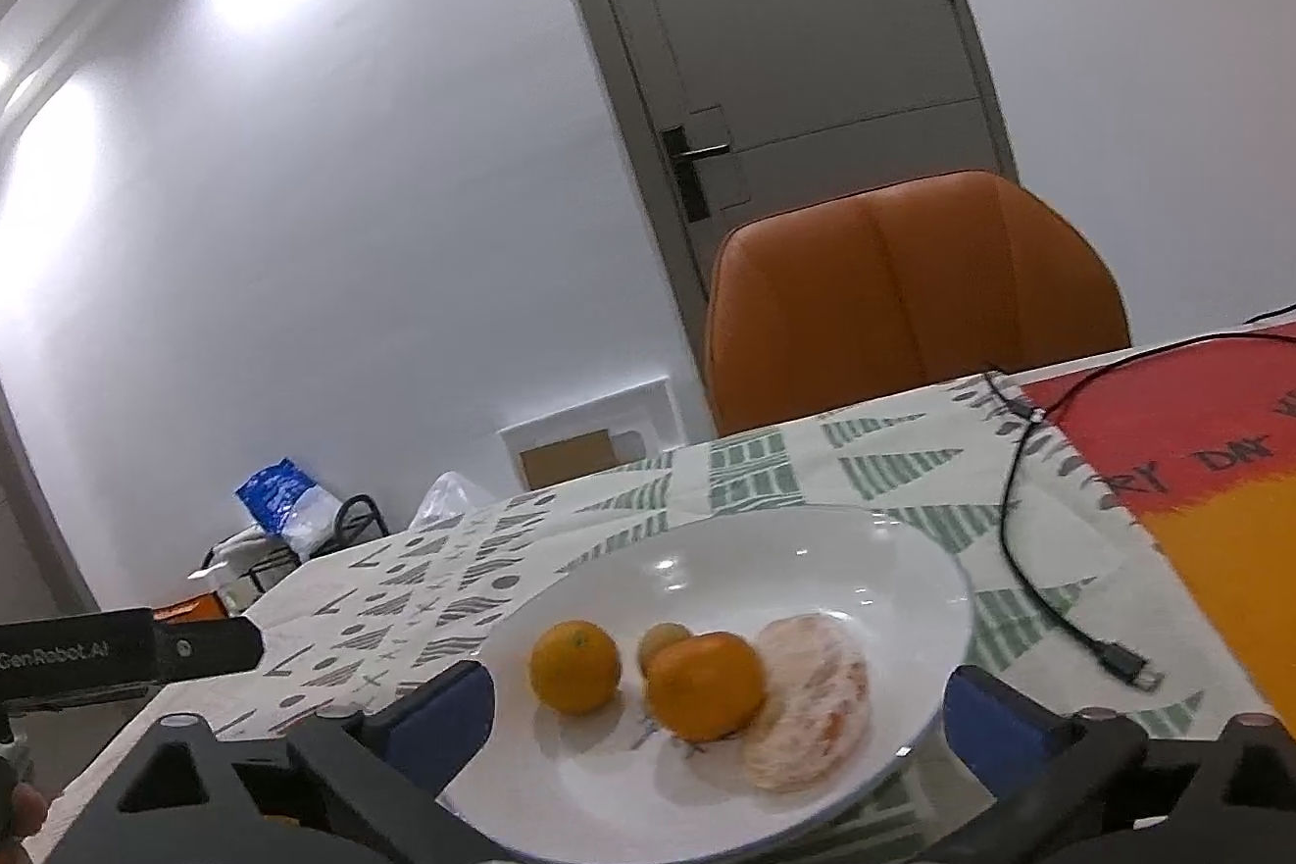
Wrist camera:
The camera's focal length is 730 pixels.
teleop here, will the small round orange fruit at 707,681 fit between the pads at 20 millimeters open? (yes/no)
No

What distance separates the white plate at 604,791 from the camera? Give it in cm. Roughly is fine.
Approximately 26 centimeters

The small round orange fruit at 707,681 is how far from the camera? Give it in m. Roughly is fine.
Approximately 0.25 meters

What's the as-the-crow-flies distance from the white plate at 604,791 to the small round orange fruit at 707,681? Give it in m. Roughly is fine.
Approximately 0.06 meters

